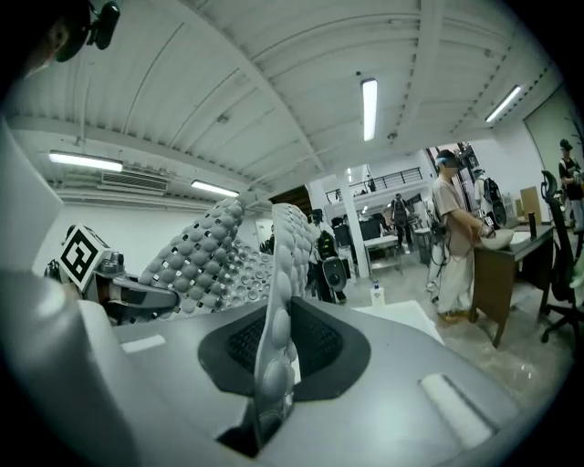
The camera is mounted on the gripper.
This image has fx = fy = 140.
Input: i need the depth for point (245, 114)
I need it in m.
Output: 1.47
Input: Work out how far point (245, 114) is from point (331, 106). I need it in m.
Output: 1.23
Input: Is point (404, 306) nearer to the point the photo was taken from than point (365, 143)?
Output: yes
